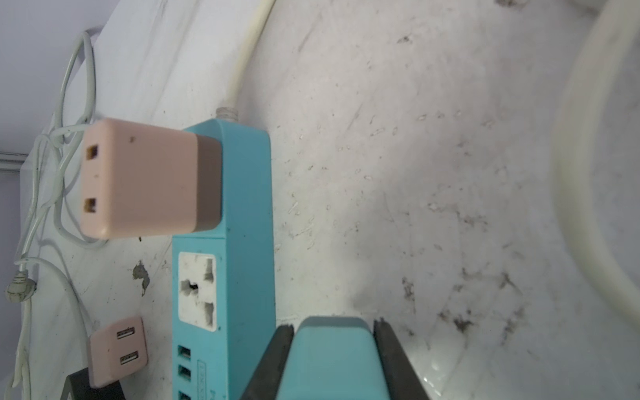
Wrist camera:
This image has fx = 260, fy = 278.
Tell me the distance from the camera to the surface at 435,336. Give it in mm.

103 mm

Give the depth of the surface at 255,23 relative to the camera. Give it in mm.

153 mm

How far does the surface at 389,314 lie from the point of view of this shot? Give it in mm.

114 mm

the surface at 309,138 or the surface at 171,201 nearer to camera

The surface at 171,201

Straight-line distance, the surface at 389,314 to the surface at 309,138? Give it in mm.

87 mm

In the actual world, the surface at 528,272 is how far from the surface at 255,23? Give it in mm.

173 mm

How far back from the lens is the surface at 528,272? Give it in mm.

86 mm

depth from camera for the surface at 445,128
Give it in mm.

100 mm

